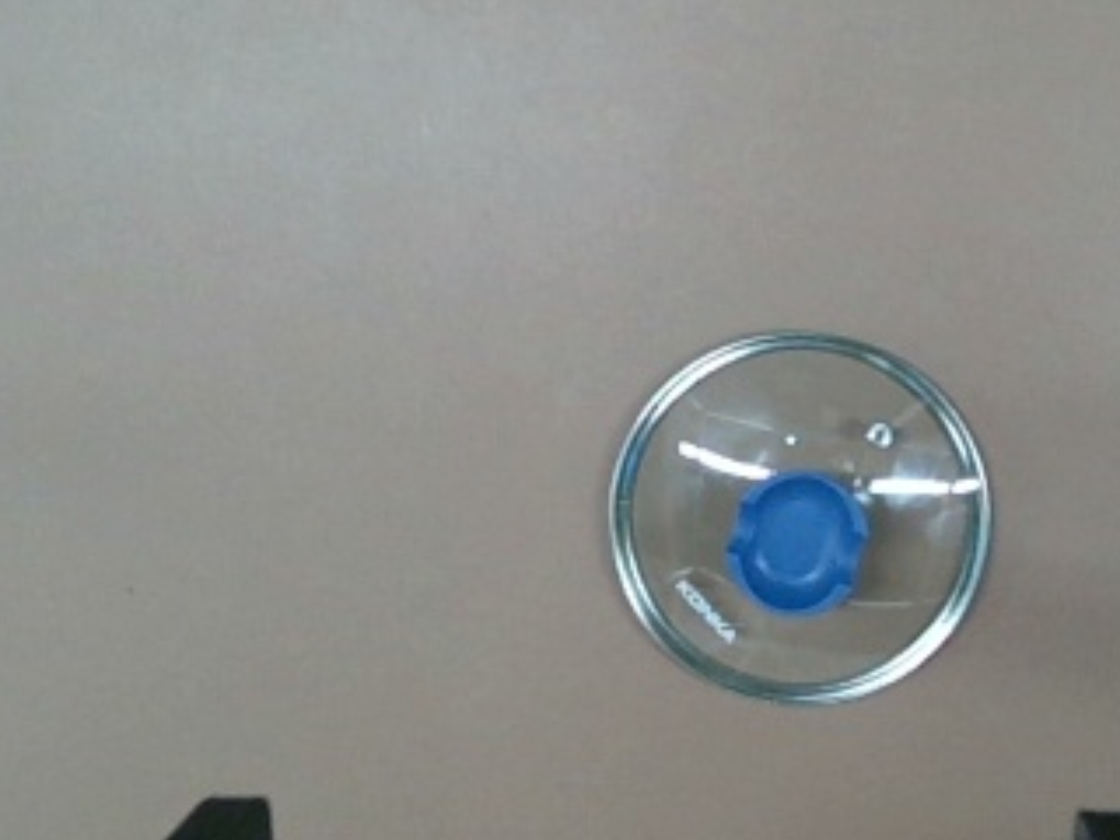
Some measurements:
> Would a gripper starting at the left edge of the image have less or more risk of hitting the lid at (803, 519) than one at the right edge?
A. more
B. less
B. less
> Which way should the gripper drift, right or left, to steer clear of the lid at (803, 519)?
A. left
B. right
A. left
